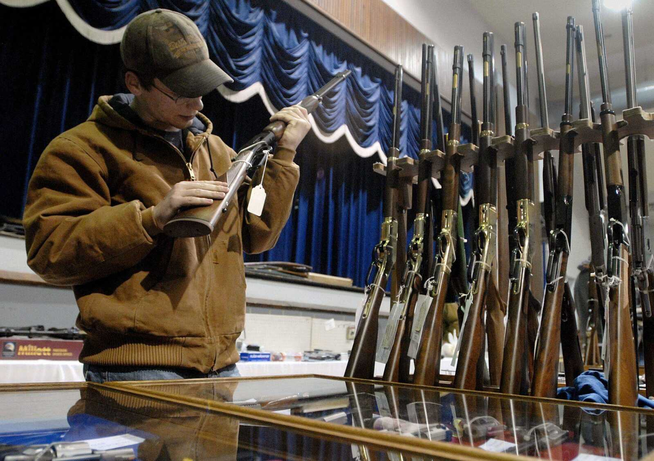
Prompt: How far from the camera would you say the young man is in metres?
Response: 1.86

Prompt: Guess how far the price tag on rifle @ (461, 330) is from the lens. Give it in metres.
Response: 1.95

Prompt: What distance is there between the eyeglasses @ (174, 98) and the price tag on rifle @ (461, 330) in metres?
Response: 0.92

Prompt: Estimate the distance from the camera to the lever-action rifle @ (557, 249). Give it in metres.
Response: 1.91

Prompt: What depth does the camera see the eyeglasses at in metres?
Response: 2.00

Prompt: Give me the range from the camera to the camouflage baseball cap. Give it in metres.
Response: 1.97

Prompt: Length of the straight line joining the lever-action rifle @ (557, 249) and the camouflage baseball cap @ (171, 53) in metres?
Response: 1.06

